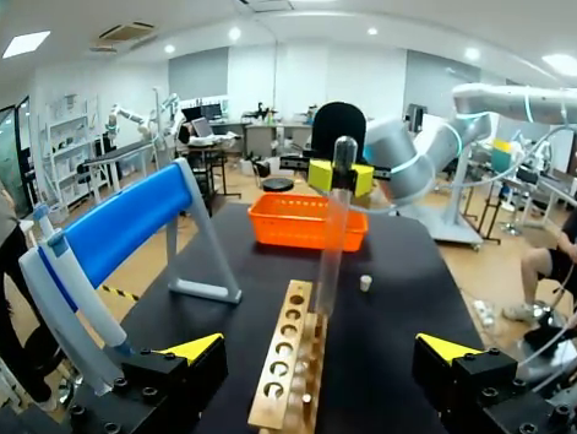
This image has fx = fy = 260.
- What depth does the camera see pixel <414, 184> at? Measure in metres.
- 0.435 metres
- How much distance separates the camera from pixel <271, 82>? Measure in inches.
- 193.5 inches
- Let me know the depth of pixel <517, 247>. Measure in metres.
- 2.042 metres
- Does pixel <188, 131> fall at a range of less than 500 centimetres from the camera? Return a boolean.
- True
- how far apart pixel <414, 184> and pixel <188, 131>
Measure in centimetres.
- 321.5 centimetres
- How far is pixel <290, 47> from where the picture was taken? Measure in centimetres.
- 439.2 centimetres
